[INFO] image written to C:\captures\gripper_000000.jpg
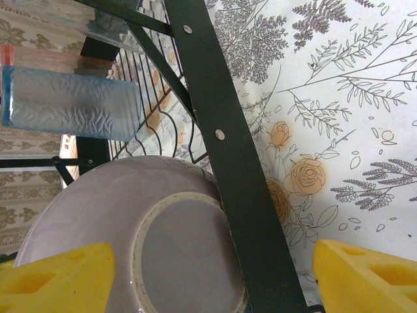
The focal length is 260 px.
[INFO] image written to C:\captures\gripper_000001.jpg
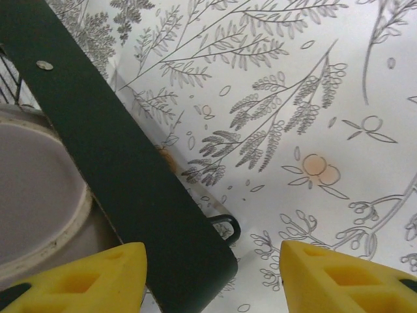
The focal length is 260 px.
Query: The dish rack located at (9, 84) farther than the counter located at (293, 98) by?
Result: 19.9 cm
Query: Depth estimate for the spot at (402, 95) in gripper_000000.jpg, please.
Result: 14.0 cm
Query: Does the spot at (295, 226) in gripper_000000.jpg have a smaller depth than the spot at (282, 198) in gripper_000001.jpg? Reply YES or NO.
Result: NO
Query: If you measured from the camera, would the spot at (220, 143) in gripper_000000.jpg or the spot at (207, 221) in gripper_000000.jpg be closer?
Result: The spot at (207, 221) in gripper_000000.jpg
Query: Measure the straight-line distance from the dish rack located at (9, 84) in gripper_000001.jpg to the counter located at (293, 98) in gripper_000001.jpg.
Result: 36.2 cm
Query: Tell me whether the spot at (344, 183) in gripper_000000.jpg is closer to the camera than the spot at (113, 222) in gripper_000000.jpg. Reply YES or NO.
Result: NO
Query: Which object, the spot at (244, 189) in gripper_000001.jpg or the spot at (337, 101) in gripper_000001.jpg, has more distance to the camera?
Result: The spot at (244, 189) in gripper_000001.jpg
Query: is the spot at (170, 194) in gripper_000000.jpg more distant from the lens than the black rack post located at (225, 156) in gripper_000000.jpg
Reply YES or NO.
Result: NO
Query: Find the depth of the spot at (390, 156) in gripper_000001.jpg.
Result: 10.2 cm
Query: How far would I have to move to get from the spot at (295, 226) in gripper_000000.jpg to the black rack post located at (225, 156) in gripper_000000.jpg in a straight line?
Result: 7.8 cm
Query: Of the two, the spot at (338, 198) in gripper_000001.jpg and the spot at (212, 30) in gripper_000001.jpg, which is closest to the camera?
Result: The spot at (338, 198) in gripper_000001.jpg
